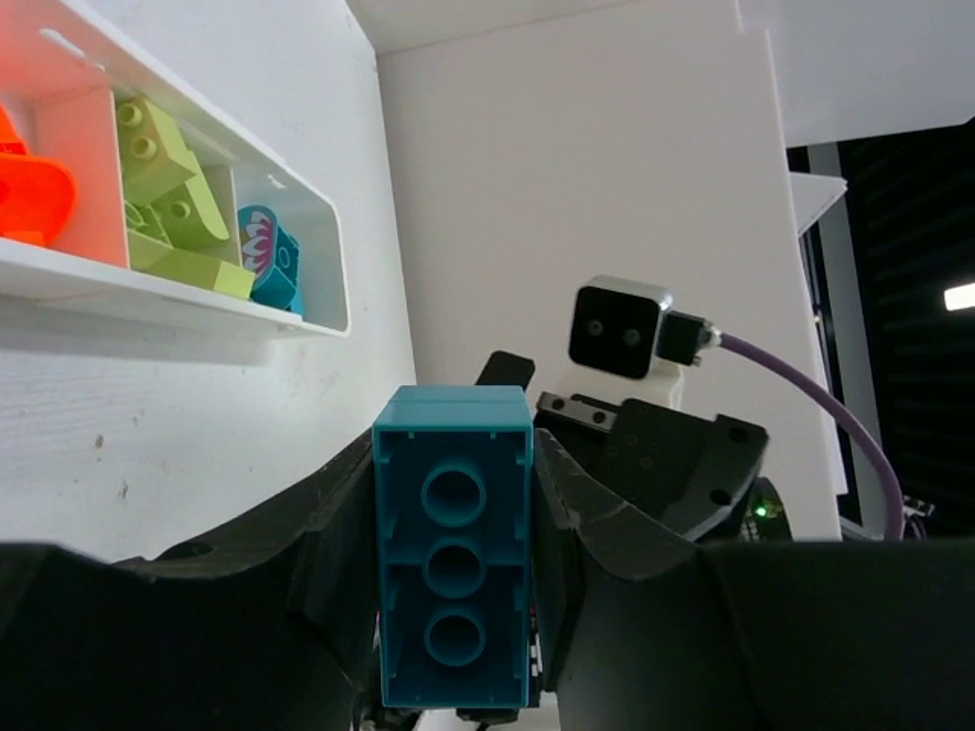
Turn the image upside down: which of the yellow-green block @ [160, 163] or the blue lego @ [451, 445] would now appear higher?
the blue lego
Scanning the image from right to left, is the blue lego @ [451, 445] passed before the yellow-green block @ [160, 163]?
yes
If a cover slid in from the right edge of the image, would the blue lego @ [451, 445] be hidden after or before the yellow-green block @ [160, 163]?
before
If you pan a magnifier downward starting at the photo's top edge, which of the yellow-green block @ [160, 163] or the blue lego @ [451, 445] does it pass over first?
the yellow-green block
If someone wrongly assumed the yellow-green block @ [160, 163] and the blue lego @ [451, 445] were equally far from the camera, would they overestimate or underestimate how big the blue lego @ [451, 445] is compared with the yellow-green block @ [160, 163]?
overestimate
